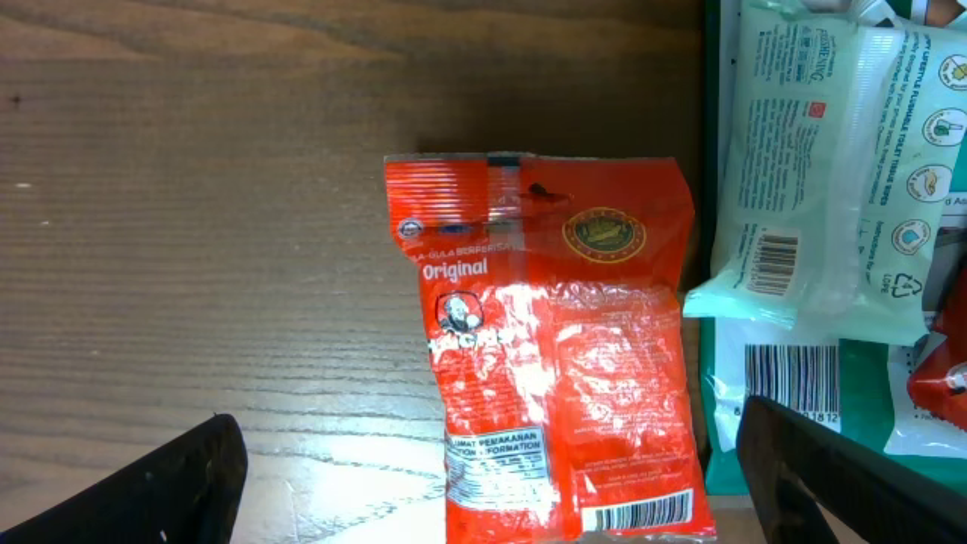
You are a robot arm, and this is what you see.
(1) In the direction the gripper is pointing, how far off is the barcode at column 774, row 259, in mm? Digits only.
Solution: 93
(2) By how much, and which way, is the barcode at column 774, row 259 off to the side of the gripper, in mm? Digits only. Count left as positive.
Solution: -107
